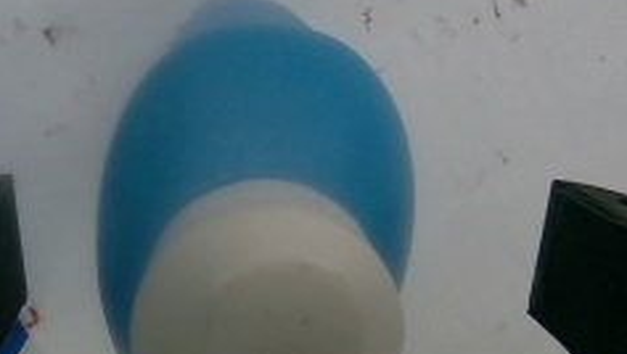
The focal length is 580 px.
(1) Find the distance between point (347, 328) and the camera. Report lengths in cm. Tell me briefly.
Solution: The range from the camera to point (347, 328) is 6.6 centimetres.
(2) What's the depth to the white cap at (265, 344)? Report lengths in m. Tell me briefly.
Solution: Measured from the camera, the white cap at (265, 344) is 0.065 metres away.
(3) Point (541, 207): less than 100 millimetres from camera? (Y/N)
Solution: N
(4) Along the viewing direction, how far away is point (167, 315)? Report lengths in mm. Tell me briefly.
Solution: Looking through the camera, point (167, 315) is about 67 millimetres away.
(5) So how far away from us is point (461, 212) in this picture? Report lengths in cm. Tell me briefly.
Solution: Point (461, 212) has a depth from the camera of 27.8 centimetres.
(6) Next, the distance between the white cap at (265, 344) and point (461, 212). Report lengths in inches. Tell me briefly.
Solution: Point (461, 212) lies at a distance from the white cap at (265, 344) of about 8.8 inches.
